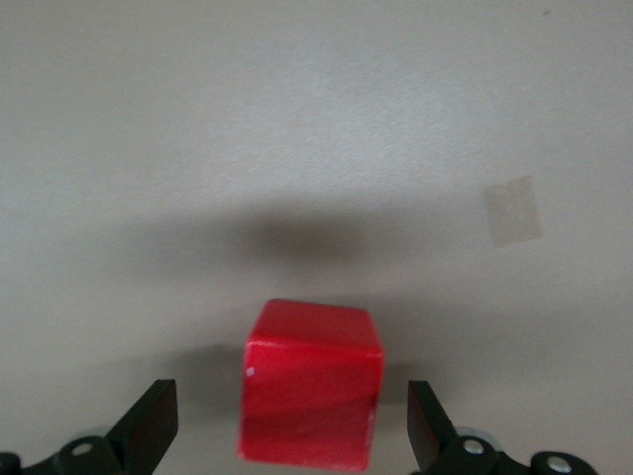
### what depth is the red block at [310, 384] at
approximately 5.6 in

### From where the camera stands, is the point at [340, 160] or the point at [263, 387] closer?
the point at [263, 387]

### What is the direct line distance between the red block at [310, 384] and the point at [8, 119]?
approximately 7.0 in

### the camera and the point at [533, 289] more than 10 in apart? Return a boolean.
false

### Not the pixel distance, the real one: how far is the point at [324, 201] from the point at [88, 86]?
approximately 4.6 in

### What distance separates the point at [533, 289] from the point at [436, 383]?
approximately 2.5 in

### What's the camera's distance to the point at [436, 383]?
approximately 7.5 in

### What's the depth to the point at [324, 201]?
approximately 7.1 in

